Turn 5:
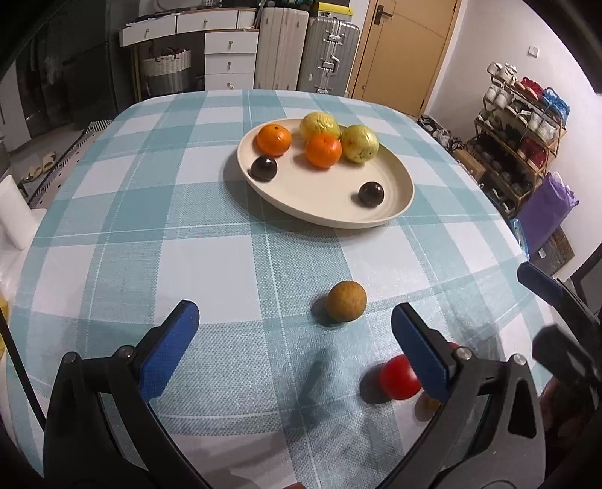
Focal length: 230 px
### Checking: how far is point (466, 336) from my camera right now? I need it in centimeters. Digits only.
17.8

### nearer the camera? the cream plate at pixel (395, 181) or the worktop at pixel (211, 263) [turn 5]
worktop

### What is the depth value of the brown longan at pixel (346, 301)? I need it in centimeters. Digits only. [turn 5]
16.2

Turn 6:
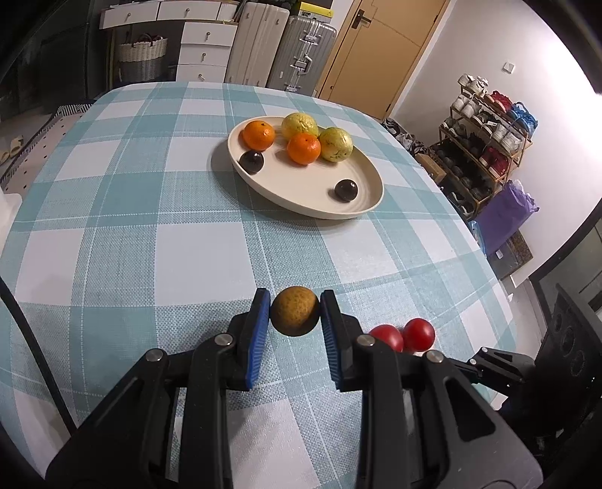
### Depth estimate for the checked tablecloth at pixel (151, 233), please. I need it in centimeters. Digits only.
19.1

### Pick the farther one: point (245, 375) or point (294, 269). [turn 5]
point (294, 269)

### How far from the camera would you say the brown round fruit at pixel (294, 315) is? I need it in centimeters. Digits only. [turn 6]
11.6

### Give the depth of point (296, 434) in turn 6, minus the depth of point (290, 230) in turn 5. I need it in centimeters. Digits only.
-10.9

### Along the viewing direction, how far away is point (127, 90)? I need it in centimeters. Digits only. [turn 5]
125.7

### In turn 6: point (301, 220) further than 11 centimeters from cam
Yes

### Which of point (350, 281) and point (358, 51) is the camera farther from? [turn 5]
point (358, 51)

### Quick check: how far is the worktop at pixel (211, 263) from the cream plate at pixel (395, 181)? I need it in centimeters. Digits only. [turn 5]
26.3

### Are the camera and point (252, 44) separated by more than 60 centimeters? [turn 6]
Yes

